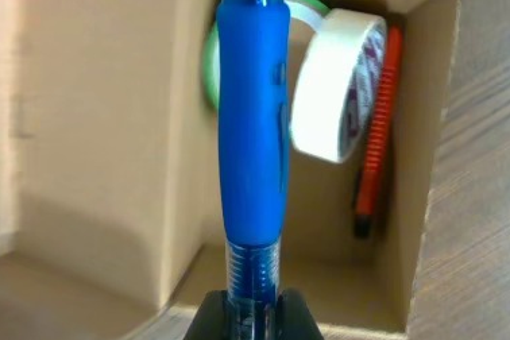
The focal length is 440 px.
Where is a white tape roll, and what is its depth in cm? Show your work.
Location: (342, 68)
Opposite edges: (320, 158), (354, 12)
Span in the image = √((354 - 320)² + (158 - 12)²) = 150 px
Actual span ≈ 8.3 cm
Distance = focal length · actual span / span in the image = 440 · 8.3 / 150 = 24.3 cm
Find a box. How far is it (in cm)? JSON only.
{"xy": [84, 236], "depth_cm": 26.1}
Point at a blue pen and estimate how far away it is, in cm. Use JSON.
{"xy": [251, 11], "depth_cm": 7.0}
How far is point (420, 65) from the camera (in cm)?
25.2
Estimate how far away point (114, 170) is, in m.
0.245
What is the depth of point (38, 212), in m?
0.278
